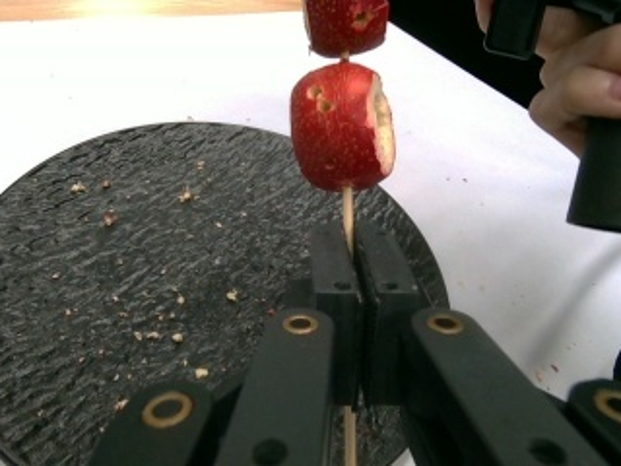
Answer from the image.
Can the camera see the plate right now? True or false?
true

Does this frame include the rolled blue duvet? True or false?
false

